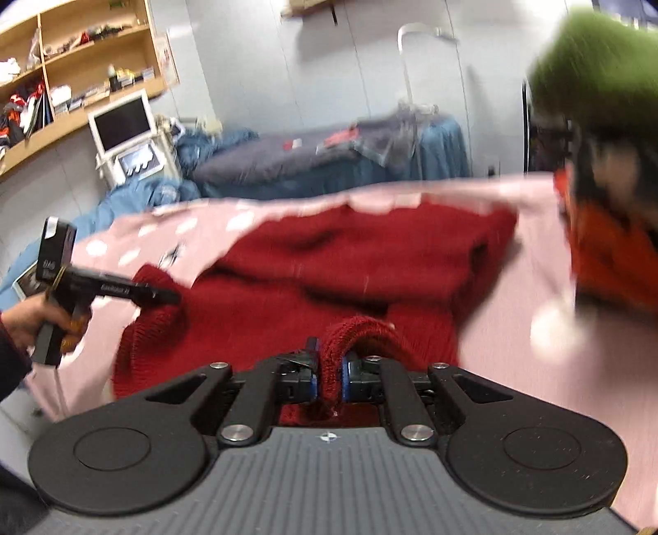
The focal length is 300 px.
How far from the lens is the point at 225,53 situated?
206.4 cm

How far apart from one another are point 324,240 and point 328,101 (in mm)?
1716

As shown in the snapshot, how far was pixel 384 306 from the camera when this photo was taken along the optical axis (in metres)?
0.298

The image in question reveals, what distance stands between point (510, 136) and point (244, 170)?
52.85 inches

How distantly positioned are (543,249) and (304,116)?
203.2 cm

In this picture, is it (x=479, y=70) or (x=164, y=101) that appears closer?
(x=479, y=70)

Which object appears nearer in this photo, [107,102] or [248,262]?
[248,262]

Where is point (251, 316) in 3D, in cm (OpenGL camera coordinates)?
(-9.5, -5.5, -35.9)

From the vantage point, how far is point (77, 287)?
257 mm

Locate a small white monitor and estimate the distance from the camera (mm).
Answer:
(121, 124), 1222 mm

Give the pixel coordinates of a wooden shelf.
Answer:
[68,54]

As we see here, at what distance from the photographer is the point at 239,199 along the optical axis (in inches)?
61.04

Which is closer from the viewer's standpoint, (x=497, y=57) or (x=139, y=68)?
(x=497, y=57)

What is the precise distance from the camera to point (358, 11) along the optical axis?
4.251 feet

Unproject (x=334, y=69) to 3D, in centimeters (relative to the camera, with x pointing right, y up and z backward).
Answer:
(2.9, 124.4, -162.8)

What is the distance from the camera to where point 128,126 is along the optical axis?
1255 millimetres

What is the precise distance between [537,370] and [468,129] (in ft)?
4.972

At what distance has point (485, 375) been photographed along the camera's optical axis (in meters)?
0.210

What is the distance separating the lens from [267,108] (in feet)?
7.007
